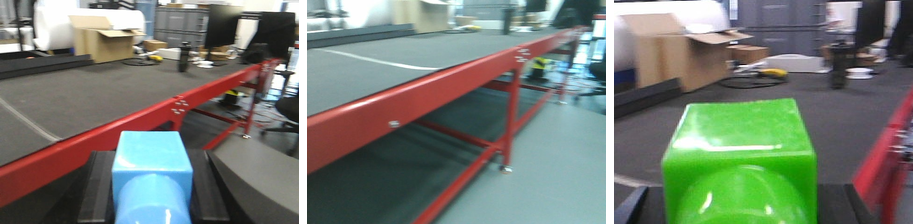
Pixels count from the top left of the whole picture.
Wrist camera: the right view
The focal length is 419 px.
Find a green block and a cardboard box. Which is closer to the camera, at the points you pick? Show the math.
Green block: at (741, 180), depth ≈ 9.1 cm
Cardboard box: at (676, 49), depth ≈ 172.6 cm
Depths: 9.1 < 172.6
Closer to the camera: green block
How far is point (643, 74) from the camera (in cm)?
174.8
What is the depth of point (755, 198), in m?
0.086
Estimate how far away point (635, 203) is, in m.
0.117
